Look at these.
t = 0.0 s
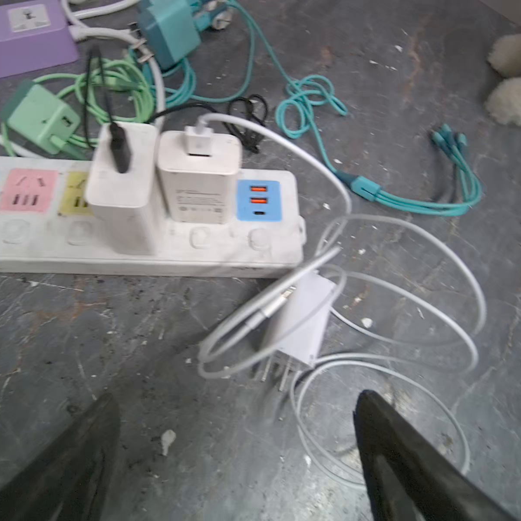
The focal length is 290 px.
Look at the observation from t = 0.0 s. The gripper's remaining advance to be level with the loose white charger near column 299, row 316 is 75mm.
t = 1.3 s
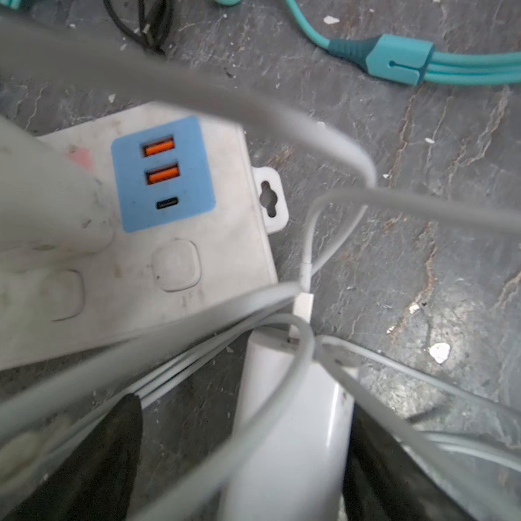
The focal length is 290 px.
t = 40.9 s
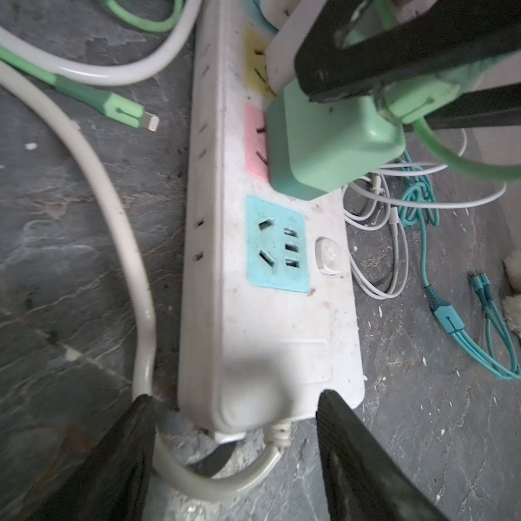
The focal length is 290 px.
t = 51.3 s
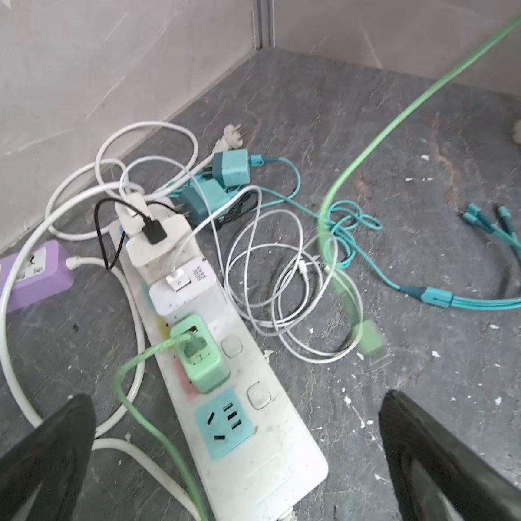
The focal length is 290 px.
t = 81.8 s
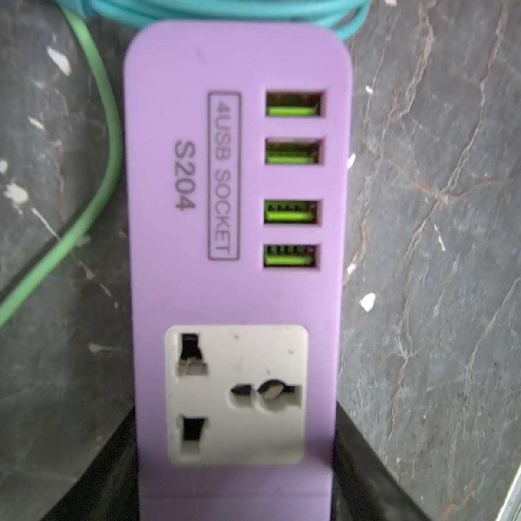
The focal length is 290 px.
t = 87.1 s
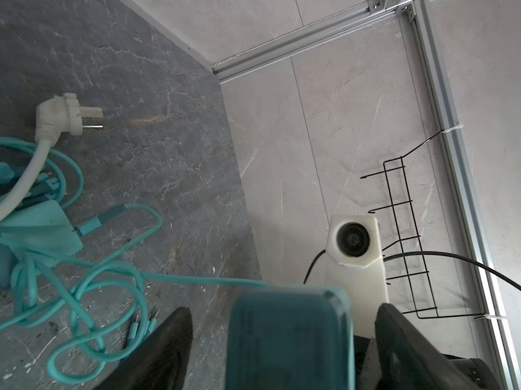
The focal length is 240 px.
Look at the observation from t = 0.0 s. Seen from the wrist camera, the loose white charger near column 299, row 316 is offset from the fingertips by 38mm right.
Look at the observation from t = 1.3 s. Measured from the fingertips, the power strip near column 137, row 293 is 49mm away.
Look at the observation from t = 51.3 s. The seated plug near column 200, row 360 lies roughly 105mm from the fingertips.
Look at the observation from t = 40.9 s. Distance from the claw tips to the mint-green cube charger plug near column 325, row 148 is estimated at 88mm.
